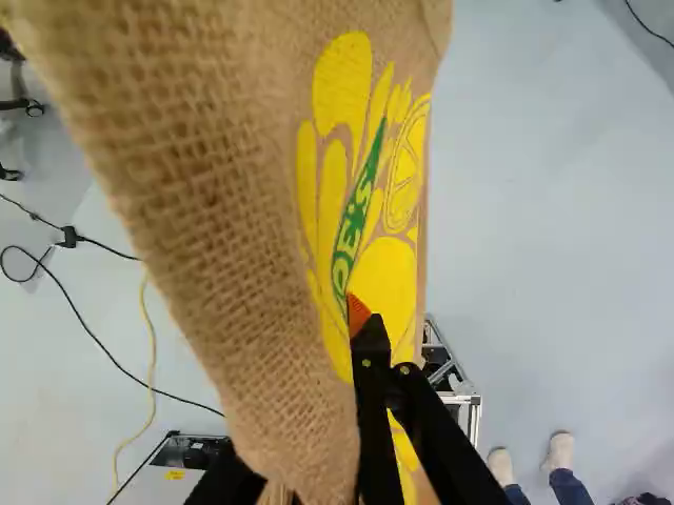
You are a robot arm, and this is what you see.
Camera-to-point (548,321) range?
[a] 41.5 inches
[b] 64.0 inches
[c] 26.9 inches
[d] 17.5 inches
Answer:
a
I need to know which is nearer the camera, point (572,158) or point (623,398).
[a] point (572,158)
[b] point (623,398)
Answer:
a
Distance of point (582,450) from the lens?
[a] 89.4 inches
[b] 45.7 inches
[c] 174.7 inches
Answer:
b
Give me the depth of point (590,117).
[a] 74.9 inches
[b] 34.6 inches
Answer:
b
